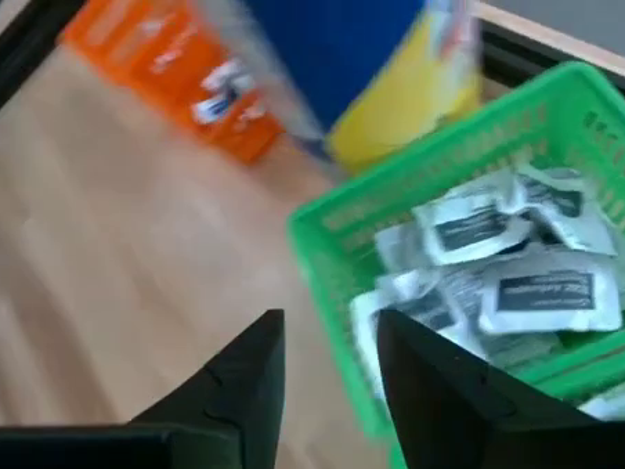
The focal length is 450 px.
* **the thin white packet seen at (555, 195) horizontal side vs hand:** Right.
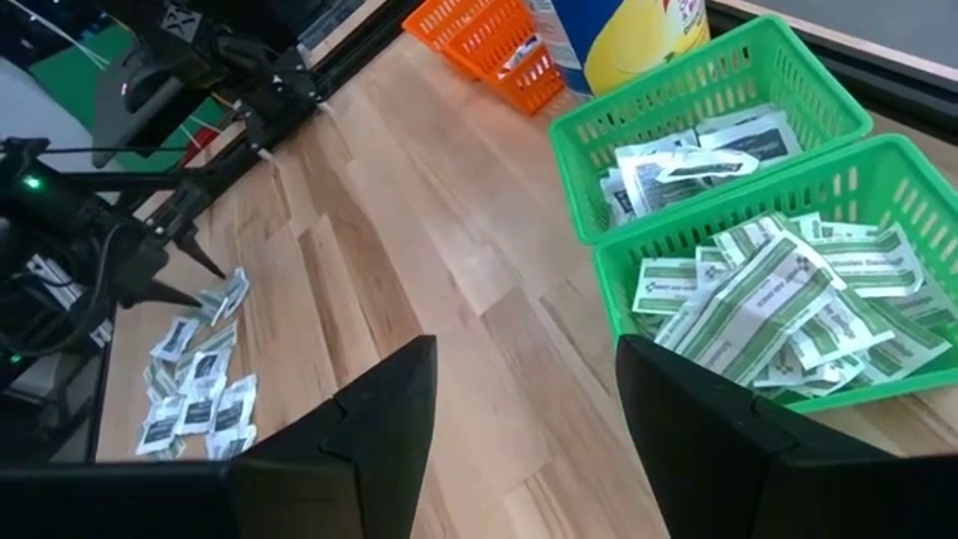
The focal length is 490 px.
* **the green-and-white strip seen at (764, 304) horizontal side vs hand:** Right.
